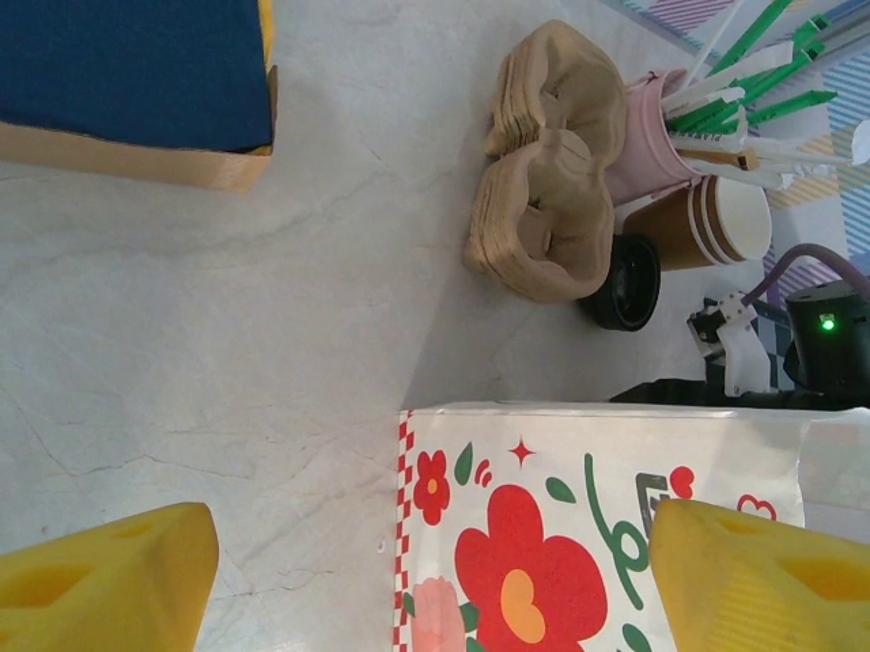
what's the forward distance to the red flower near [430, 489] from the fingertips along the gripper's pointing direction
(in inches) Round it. Approximately 8 in
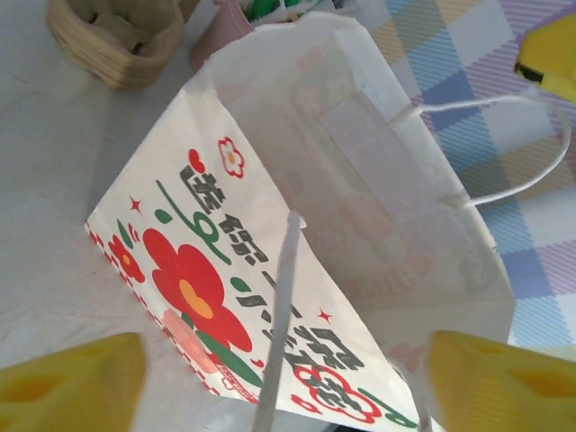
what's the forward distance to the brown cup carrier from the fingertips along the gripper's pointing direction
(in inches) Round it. Approximately 11 in
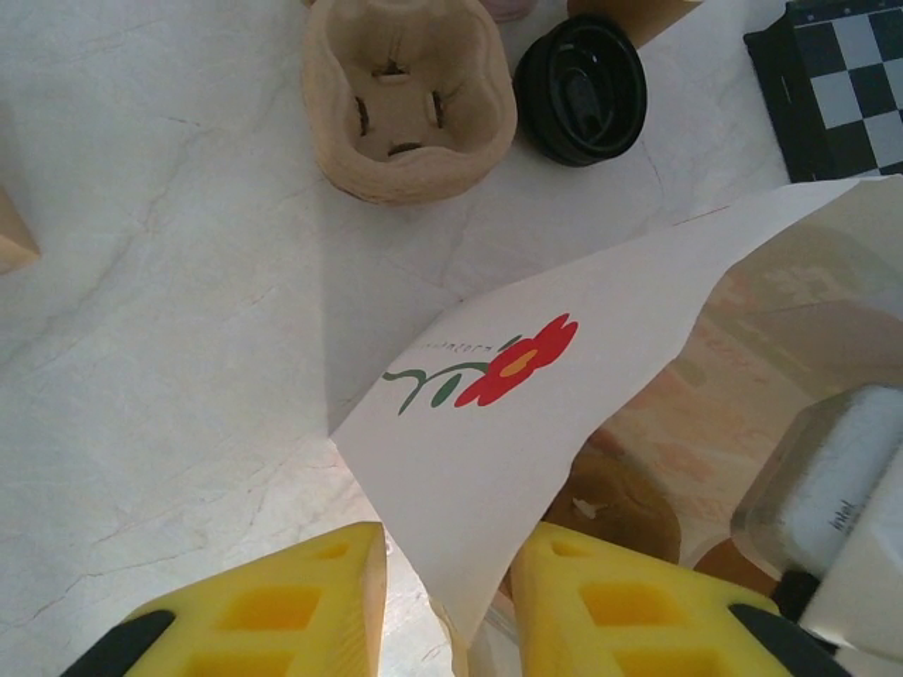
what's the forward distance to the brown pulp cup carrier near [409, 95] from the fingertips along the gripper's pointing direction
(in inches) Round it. Approximately 11 in
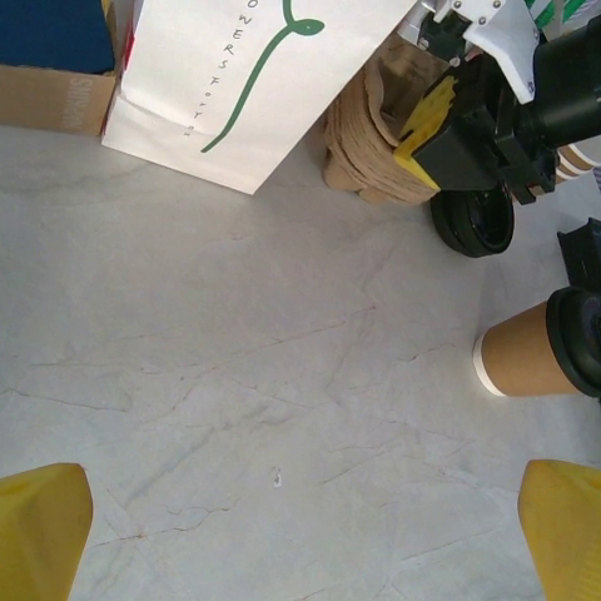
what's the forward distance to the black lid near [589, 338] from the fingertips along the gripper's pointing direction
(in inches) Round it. Approximately 10 in
